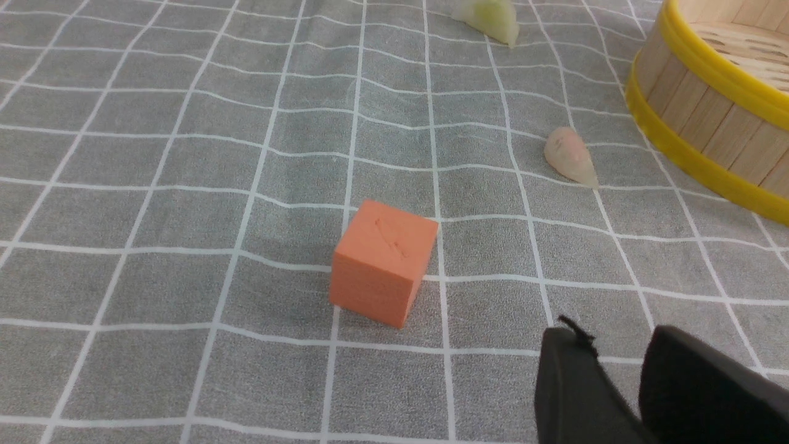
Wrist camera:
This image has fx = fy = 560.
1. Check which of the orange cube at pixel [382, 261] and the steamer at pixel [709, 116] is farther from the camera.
steamer
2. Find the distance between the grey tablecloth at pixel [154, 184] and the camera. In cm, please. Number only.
27.3
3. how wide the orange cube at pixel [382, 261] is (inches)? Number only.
1.4
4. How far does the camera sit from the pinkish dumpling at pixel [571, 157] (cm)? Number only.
33.4
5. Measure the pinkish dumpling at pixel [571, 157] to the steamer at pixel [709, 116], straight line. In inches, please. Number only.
3.2
